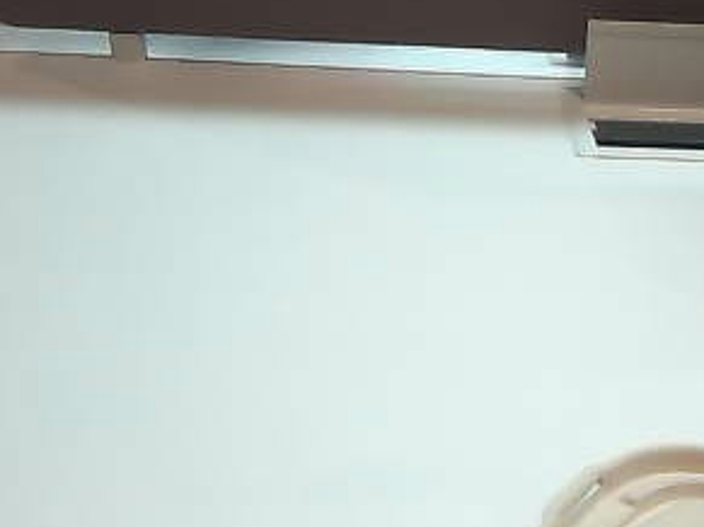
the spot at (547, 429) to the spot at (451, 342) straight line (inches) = 2.8
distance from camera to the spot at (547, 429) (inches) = 15.7
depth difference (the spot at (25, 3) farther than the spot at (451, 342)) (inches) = 13.8
